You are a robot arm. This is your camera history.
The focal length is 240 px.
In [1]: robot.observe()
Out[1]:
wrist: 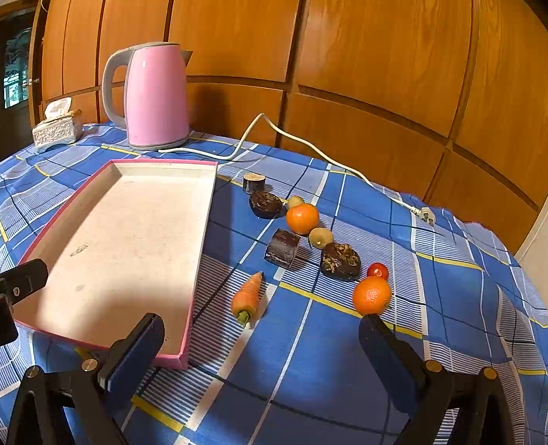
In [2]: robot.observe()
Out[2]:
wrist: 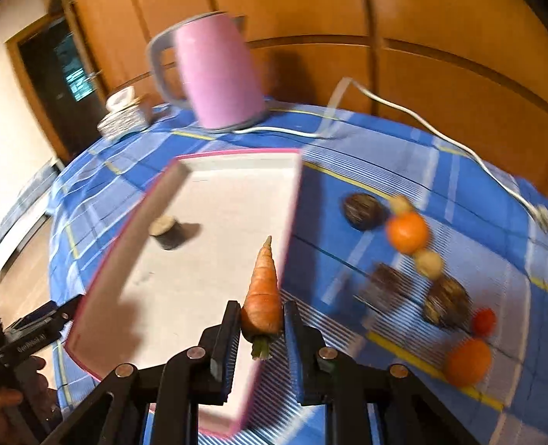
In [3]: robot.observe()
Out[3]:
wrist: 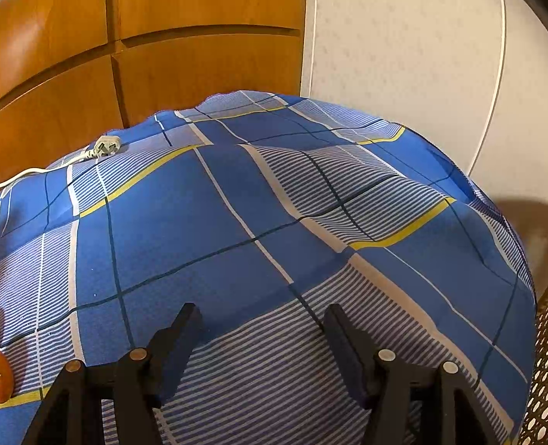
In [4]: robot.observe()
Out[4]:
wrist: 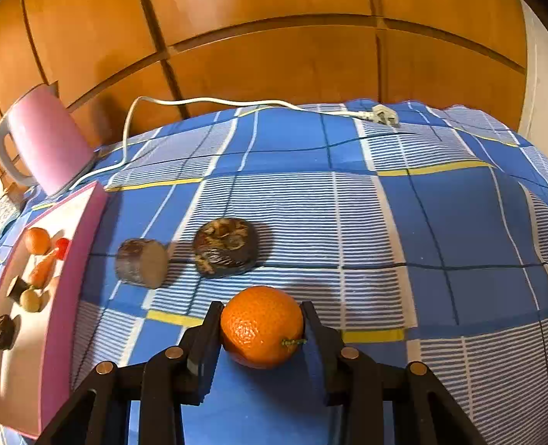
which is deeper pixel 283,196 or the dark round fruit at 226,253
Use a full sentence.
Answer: Of pixel 283,196 and the dark round fruit at 226,253, the one farther from the camera is pixel 283,196.
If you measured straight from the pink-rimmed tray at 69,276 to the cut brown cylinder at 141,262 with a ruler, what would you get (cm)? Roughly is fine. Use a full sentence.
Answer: Measured point to point, the pink-rimmed tray at 69,276 and the cut brown cylinder at 141,262 are 9 centimeters apart.
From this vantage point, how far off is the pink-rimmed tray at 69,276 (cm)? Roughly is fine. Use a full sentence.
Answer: The pink-rimmed tray at 69,276 sits 15 centimeters from the camera.
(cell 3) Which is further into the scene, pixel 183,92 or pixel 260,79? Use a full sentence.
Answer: Checking pixel 183,92 against pixel 260,79, the farther from the camera turns out to be pixel 260,79.
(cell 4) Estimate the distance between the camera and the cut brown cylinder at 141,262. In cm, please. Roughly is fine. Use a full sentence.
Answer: The depth at the cut brown cylinder at 141,262 is 14 centimeters.
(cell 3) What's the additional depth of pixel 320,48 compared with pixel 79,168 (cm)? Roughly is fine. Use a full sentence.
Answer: The difference in camera distance, pixel 320,48 minus pixel 79,168, is 23 centimeters.
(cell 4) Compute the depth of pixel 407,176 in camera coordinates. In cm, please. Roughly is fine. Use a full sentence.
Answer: Pixel 407,176 is at a depth of 20 centimeters.
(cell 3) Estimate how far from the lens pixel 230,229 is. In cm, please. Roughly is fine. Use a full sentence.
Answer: Along the camera's viewing axis, pixel 230,229 is 17 centimeters out.
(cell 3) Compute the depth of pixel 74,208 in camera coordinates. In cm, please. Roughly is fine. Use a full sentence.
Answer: The picture puts pixel 74,208 at a depth of 18 centimeters.
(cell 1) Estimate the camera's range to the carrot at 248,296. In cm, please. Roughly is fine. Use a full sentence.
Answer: The carrot at 248,296 is at a depth of 18 centimeters.
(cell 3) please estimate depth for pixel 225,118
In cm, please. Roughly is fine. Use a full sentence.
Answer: From where the picture was taken, pixel 225,118 is about 34 centimeters away.
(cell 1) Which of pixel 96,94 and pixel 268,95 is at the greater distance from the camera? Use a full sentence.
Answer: Checking pixel 96,94 against pixel 268,95, the farther from the camera turns out to be pixel 96,94.
